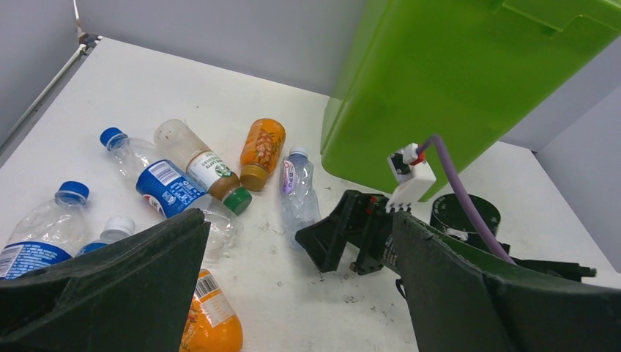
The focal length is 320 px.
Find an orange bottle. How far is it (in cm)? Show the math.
Pixel: (266, 135)
Opposite edges: (243, 148), (277, 160)
Apparent size = √((277 - 243)² + (160 - 148)²) = 36 px
Actual size ≈ 5.7 cm
Depth = focal length · actual size / apparent size = 320 · 5.7 / 36 = 50.7 cm
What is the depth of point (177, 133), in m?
0.460
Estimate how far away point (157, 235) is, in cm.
10.6
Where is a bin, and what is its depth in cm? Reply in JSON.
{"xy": [455, 64], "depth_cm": 39.0}
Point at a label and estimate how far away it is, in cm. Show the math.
Pixel: (169, 190)
Opposite edges: (153, 207), (183, 172)
Apparent size = √((183 - 153)² + (207 - 172)²) = 46 px
Actual size ≈ 5.6 cm
Depth = focal length · actual size / apparent size = 320 · 5.6 / 46 = 39.0 cm
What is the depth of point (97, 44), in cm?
59.6
